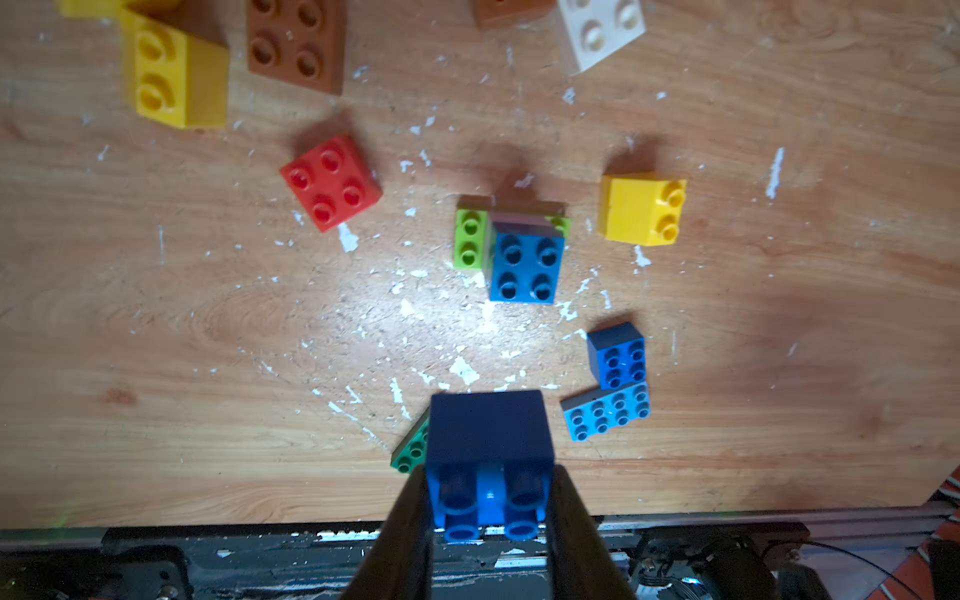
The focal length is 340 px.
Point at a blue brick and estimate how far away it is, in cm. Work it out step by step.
Pixel: (491, 446)
Edges: (426, 468), (553, 464)
Size in the image = sqrt((553 - 426)**2 + (468 - 464)**2) = 127 px
Physical size ~ 3.1 cm
Depth = focal length * physical size / size in the image = 340 * 3.1 / 127 = 8.3 cm
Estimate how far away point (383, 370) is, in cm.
22.3
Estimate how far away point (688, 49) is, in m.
0.171
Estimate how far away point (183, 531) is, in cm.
26.3
